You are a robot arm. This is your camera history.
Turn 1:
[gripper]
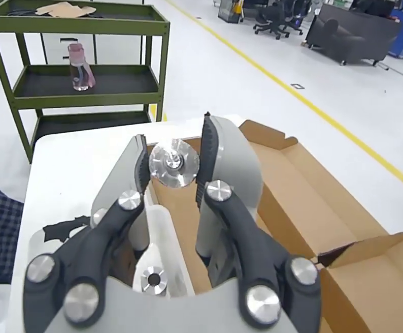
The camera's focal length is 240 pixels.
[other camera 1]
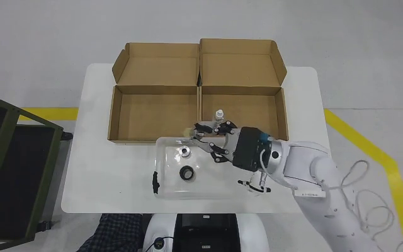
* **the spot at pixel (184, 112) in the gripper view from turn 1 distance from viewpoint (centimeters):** 184.4
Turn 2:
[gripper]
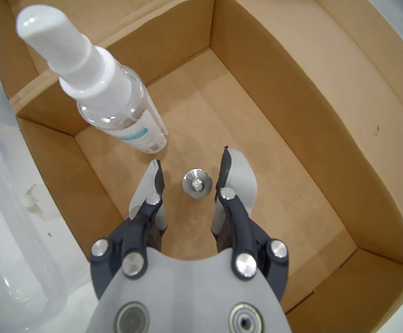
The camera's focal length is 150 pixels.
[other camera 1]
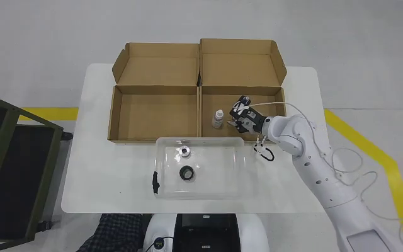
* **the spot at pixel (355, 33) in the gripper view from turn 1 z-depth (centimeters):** 302.4
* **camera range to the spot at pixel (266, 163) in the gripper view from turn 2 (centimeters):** 17.1
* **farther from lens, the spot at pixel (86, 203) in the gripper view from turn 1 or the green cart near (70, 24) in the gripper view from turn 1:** green cart near (70, 24) in the gripper view from turn 1
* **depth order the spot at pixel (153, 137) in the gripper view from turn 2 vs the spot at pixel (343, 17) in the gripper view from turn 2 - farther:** spot at pixel (343, 17) in the gripper view from turn 2
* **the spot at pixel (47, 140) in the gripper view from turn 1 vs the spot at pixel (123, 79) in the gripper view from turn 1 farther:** spot at pixel (123, 79) in the gripper view from turn 1
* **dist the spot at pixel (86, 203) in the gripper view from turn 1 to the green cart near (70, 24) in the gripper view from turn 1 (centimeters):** 67.9
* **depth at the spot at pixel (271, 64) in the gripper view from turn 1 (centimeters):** 283.5
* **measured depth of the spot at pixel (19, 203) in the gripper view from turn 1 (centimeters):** 67.2
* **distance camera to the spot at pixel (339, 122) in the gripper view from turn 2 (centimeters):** 11.3
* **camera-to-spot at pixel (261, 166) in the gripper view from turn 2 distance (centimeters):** 17.1
